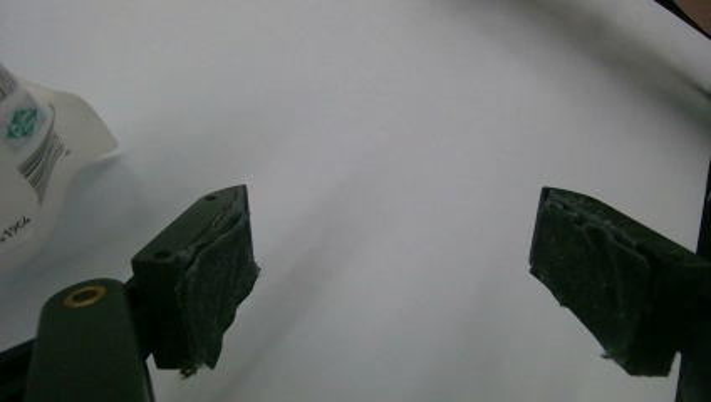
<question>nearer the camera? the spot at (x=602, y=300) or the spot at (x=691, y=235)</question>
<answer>The spot at (x=602, y=300)</answer>
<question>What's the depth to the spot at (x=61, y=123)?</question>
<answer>13 centimetres</answer>
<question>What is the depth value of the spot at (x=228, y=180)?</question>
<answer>16 centimetres</answer>
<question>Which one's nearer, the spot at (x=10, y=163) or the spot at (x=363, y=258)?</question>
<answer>The spot at (x=10, y=163)</answer>
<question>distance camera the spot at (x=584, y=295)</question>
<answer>8 centimetres</answer>
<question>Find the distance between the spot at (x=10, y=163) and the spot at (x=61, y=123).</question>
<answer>3 centimetres</answer>
